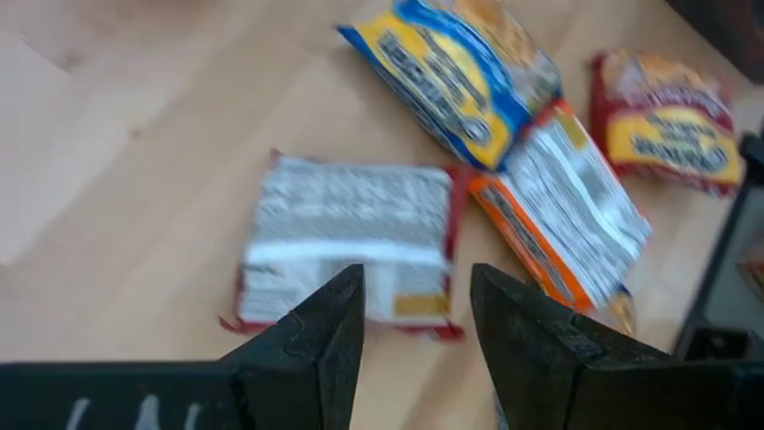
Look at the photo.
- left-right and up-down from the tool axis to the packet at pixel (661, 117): Right by 20.9 cm and up by 2.7 cm
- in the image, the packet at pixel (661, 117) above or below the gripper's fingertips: Above
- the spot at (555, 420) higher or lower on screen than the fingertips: Lower
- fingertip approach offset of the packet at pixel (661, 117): 21.8 cm
